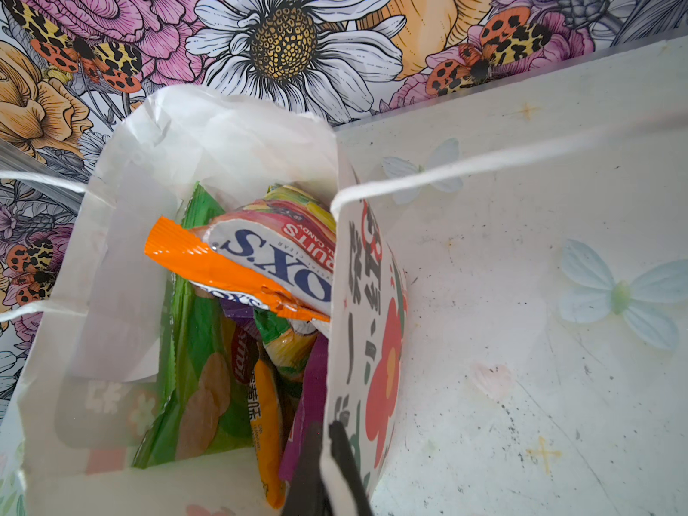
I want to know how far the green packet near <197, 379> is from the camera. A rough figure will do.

I'd estimate 19 centimetres.

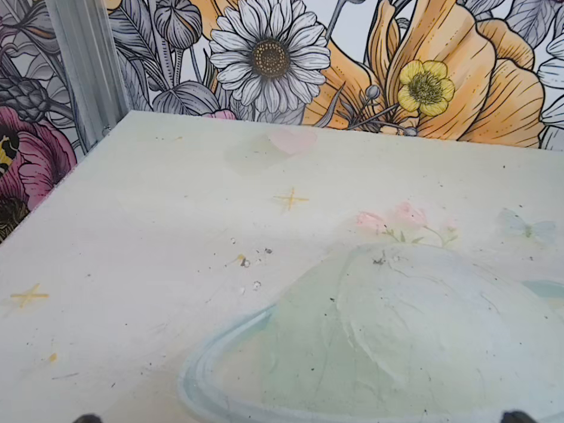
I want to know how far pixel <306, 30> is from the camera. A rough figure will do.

I'd estimate 41 centimetres.

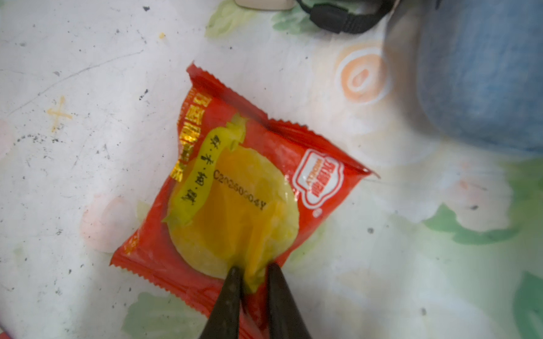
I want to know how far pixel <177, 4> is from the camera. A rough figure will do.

I'd estimate 13 centimetres.

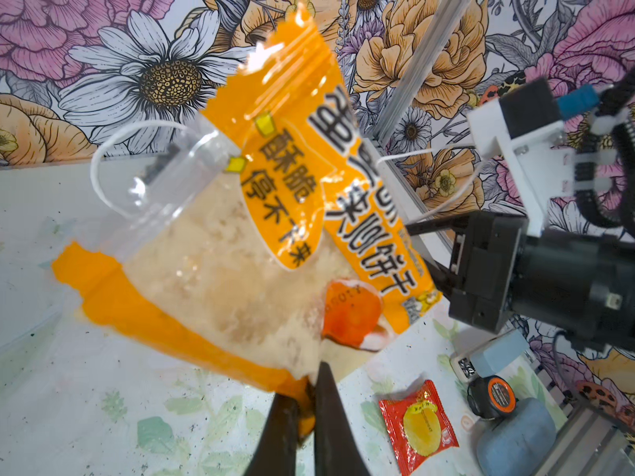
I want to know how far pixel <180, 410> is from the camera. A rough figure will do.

I'd estimate 34 centimetres.

